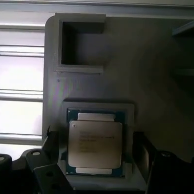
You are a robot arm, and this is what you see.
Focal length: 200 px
width (the cpu located at (95, 147)) (millimetres):
42
camera depth of the fixture located at (144, 81) (millimetres):
164
distance from the fixture located at (144, 81) to the cpu located at (95, 147) (millimetres):
67
the cpu located at (95, 147) depth from viewpoint (millimetres):
152
